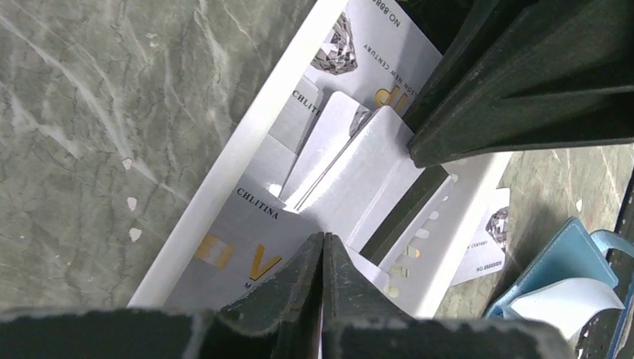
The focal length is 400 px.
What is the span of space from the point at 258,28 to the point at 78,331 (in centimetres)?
13.7

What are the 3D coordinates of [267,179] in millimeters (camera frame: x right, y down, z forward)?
(-18, 0, 145)

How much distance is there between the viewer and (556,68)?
12.3 centimetres

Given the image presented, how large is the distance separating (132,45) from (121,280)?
7.9cm

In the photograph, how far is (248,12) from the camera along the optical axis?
14.9 centimetres

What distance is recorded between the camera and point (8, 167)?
12.0cm

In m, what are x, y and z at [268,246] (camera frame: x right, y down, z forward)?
(-0.018, 0.025, 0.147)

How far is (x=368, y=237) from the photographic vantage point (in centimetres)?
16.6

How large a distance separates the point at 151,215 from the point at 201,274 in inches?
1.06

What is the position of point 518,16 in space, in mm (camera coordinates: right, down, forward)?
(60, -49, 116)

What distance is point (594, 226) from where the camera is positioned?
0.309 metres

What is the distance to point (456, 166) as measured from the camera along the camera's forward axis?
183 millimetres

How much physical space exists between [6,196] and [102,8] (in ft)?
0.207

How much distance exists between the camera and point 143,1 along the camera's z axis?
0.132m

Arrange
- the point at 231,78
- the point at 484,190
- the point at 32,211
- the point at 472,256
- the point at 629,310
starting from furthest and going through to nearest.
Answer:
the point at 629,310, the point at 472,256, the point at 484,190, the point at 231,78, the point at 32,211

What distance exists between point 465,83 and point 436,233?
0.068 m

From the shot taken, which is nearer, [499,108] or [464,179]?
[499,108]

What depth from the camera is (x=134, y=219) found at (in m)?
0.138

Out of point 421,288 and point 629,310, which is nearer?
point 421,288

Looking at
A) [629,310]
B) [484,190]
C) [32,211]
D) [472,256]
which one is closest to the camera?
[32,211]

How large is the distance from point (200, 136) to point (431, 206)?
10.2 cm

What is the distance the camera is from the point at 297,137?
148mm

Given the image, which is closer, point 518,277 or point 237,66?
point 237,66
